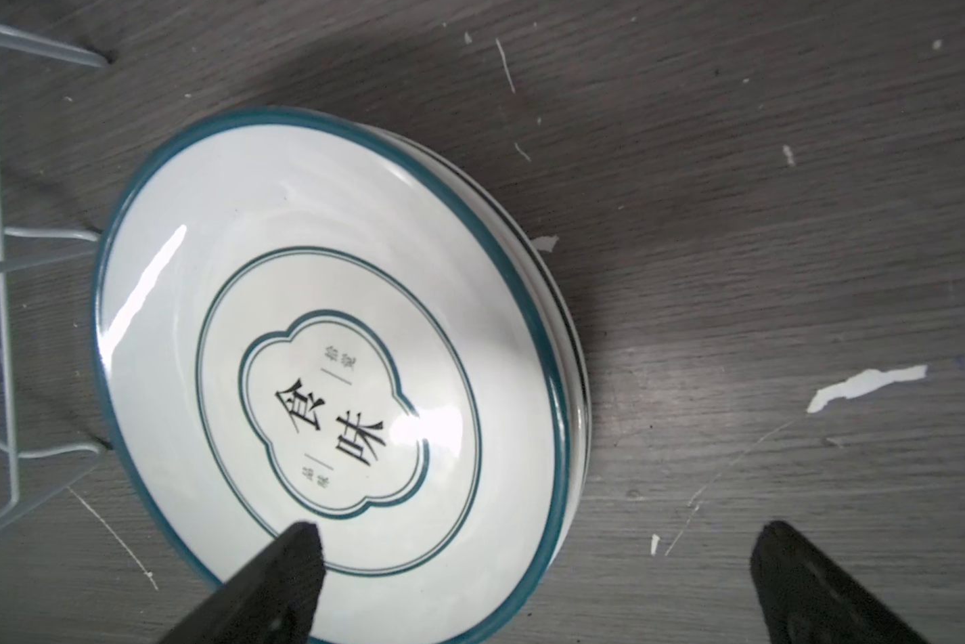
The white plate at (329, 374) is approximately 17.3 cm in width.
